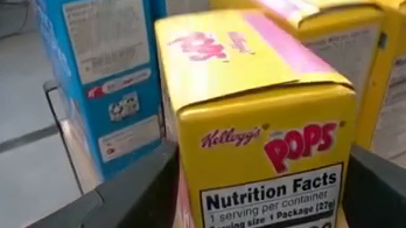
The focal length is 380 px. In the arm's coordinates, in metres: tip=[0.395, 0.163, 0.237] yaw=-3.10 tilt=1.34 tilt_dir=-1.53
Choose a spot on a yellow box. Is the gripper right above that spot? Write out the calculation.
Yellow box: at (255, 151)
Where the gripper would land: (263, 161)
Offset right in the image ≈ -0.004 m
Offset up in the image ≈ -0.016 m (measured in the arm's xy plane; from this camera angle, the point appears above the landing spot)
Image right, in the arm's axes = (cos(yaw), sin(yaw)) = (cos(-3.10), sin(-3.10)) = (-0.999, -0.042)
Image up, in the arm's axes = (-sin(yaw), cos(yaw)) = (0.042, -0.999)
Move = offset right · image right + offset up · image up = -0.004 · (-0.999, -0.042) + (-0.016) · (0.042, -0.999) = (0.003, 0.016) m
Goal = tip + move = (0.395, 0.163) + (0.003, 0.016) = (0.398, 0.179) m
Length of the move = √(0.003² + 0.016²) = 0.016 m
Lined up (within 0.02 m)? 0.016 < 0.02, so yes
